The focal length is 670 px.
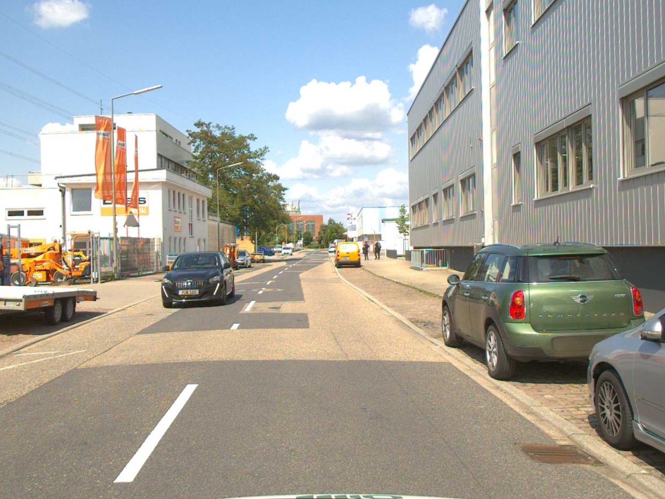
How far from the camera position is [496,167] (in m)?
24.5

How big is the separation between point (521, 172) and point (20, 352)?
15.8m

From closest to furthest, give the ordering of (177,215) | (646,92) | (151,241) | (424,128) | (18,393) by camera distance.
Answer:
1. (18,393)
2. (646,92)
3. (151,241)
4. (424,128)
5. (177,215)

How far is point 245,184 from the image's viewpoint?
70775mm

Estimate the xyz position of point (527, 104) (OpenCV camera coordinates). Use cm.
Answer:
(592, -419, 2059)

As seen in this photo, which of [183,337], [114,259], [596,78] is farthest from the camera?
[114,259]

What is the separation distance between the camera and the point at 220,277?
61.8 feet

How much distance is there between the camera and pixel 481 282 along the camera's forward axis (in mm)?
9084

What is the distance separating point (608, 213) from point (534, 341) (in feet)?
26.5

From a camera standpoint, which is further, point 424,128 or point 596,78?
point 424,128

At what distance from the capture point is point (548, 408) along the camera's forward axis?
679cm

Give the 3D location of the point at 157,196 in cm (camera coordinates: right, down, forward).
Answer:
(-1115, -324, 4245)

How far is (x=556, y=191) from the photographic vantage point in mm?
18338

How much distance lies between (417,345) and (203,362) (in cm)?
364

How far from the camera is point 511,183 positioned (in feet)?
74.0

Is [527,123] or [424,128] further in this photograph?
[424,128]

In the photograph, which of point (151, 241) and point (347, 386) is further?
point (151, 241)

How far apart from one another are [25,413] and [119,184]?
31974 mm

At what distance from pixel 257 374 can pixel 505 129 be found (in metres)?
17.4

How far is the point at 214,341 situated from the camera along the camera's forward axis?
36.2ft

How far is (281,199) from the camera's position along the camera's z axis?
3081 inches

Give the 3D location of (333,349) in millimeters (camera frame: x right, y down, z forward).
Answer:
(15, 1439, 10178)

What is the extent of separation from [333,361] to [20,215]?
44.4 meters
